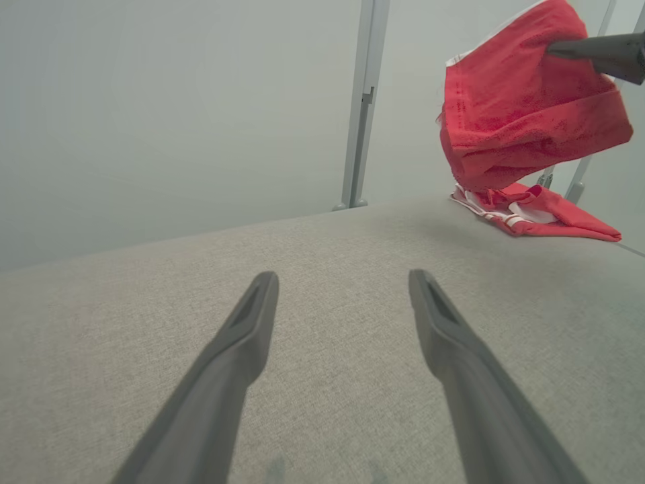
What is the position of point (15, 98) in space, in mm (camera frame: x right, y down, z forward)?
(-409, -192, 458)

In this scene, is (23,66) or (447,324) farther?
(23,66)

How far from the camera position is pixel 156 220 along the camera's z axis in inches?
24.41

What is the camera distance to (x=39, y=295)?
0.254 m

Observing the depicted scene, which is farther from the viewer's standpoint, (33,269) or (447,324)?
(33,269)

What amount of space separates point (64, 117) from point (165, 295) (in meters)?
0.406

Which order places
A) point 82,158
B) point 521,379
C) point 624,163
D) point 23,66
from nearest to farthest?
point 521,379
point 23,66
point 82,158
point 624,163

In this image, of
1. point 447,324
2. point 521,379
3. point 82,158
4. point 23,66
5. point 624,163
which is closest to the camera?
point 447,324

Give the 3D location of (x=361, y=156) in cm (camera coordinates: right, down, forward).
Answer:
(9.5, -20.3, 79.5)

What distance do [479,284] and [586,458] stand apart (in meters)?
0.164

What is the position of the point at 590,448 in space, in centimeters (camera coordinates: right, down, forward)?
(15.6, 12.1, 16.9)

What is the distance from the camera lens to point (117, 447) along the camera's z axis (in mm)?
155

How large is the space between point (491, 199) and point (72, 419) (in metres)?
0.500

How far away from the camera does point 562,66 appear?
27.7 centimetres

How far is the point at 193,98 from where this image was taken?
0.565 meters

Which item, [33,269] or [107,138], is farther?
[107,138]

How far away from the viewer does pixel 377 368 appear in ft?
0.672

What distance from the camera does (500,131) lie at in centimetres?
29.9

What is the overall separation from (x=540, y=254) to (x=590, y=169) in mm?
1140

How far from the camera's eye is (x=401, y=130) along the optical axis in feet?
2.694

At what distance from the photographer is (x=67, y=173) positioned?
52.4cm

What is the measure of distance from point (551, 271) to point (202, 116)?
0.573 m

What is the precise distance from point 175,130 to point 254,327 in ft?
1.914
